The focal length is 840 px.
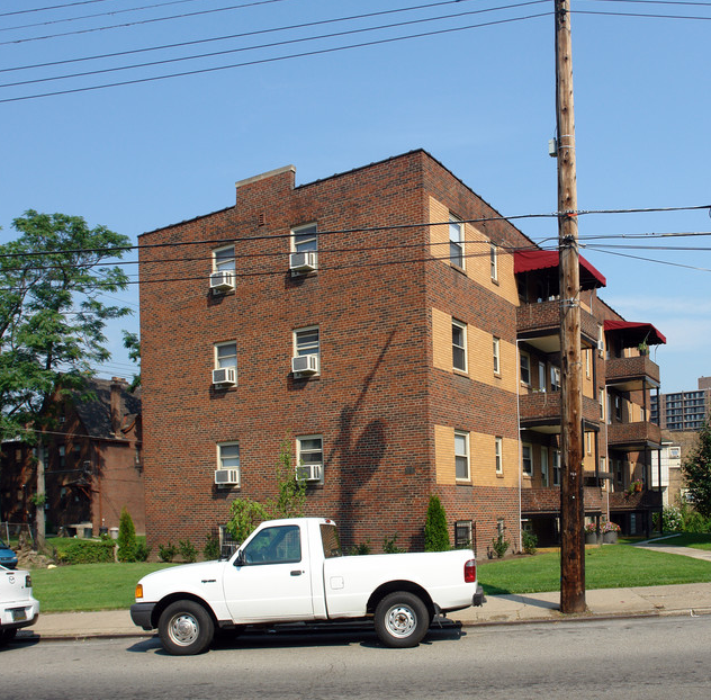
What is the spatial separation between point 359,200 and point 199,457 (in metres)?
9.73

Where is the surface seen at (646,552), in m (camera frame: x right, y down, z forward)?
(8.18, 5.68, 23.49)

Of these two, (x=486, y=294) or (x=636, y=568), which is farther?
(x=486, y=294)

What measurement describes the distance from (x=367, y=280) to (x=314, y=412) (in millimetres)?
4131

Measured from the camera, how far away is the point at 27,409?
43238 mm

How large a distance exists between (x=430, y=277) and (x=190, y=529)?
11.4 m

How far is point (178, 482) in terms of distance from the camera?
27475 mm

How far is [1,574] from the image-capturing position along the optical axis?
1282cm

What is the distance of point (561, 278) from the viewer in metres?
14.0

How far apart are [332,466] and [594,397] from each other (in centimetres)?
1301

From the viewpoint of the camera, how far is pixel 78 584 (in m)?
21.6

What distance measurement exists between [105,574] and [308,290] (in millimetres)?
10056

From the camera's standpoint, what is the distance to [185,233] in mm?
28495

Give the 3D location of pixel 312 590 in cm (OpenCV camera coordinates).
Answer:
(-58, 322, 1122)

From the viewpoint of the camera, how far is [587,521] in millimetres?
31485

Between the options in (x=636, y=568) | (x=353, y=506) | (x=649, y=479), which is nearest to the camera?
(x=636, y=568)

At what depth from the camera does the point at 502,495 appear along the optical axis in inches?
1030

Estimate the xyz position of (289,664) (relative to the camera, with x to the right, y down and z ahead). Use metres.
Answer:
(-0.82, 3.92, 10.43)

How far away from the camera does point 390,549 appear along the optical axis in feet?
71.2

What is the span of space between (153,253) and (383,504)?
12.7 meters

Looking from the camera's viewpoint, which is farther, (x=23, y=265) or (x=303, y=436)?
(x=23, y=265)

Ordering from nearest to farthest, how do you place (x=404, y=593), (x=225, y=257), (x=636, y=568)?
(x=404, y=593) < (x=636, y=568) < (x=225, y=257)
